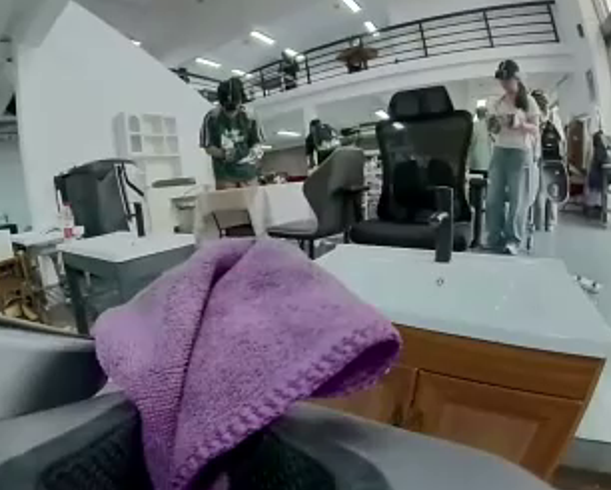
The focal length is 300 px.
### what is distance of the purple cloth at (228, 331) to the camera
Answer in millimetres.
92 millimetres

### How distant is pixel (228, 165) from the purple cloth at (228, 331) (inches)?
94.8 inches

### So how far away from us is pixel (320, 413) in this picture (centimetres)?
9.0 centimetres

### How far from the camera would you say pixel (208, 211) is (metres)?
2.117 metres

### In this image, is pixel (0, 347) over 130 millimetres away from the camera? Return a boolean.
False

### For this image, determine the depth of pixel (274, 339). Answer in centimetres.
8.7 centimetres

